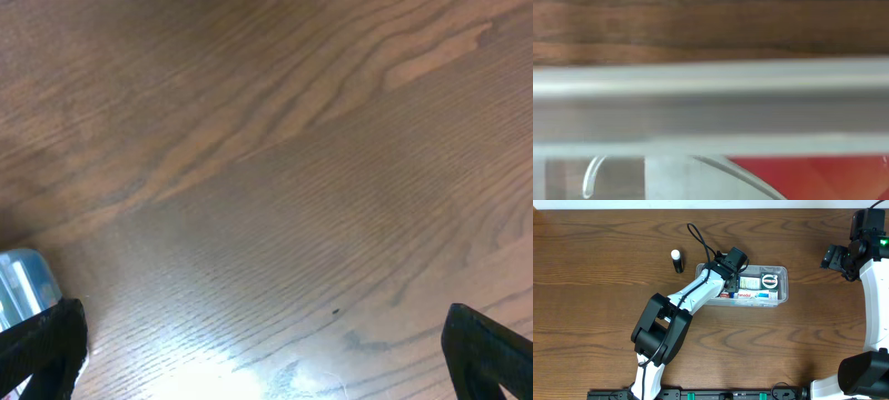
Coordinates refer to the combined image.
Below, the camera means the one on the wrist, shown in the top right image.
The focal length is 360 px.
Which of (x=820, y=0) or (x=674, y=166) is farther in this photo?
(x=820, y=0)

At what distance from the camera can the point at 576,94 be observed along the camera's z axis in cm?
13.3

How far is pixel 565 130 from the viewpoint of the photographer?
13.4cm

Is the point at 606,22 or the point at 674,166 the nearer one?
the point at 674,166

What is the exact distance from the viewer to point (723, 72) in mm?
121

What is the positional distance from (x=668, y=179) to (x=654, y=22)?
0.210ft

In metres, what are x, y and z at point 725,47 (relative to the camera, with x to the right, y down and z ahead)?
(0.005, -0.017, 0.121)

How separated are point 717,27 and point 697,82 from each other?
1.9 cm

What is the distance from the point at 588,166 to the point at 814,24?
0.092 meters

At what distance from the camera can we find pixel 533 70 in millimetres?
137

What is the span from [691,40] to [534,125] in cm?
6.3

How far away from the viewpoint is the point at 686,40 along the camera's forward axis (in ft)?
0.408

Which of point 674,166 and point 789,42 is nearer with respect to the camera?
point 674,166

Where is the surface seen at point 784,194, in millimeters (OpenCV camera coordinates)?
(16, 20, 74)

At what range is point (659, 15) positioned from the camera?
0.126 metres

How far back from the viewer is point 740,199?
0.252 ft

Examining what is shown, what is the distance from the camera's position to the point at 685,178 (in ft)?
0.261

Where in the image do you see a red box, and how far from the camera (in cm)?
(784,197), 7.4 cm
